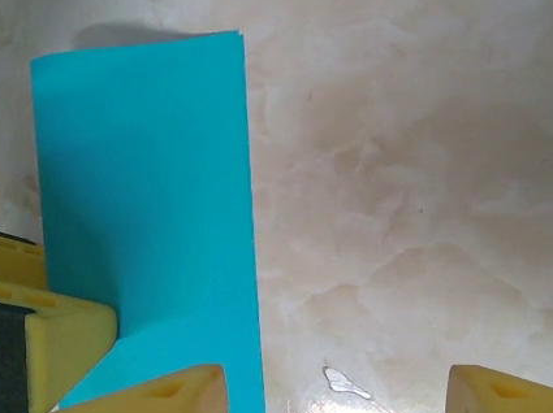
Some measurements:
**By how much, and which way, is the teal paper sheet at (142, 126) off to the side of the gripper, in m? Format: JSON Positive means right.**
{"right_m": -0.070}

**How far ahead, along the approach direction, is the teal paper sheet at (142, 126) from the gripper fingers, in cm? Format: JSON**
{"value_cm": 11.1}

